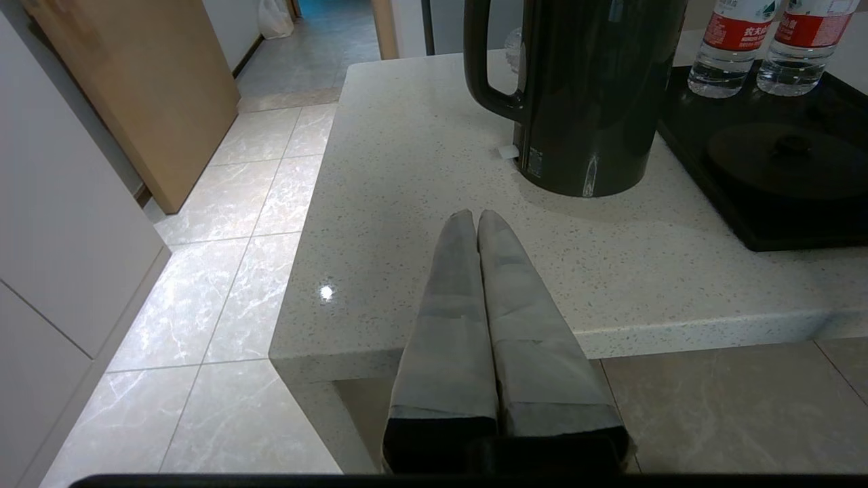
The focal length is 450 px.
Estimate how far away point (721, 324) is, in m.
0.333
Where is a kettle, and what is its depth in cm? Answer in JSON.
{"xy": [588, 95], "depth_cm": 37.9}
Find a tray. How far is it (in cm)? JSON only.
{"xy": [760, 230], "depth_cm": 37.5}
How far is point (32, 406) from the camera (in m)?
1.137
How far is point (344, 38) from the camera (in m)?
3.751
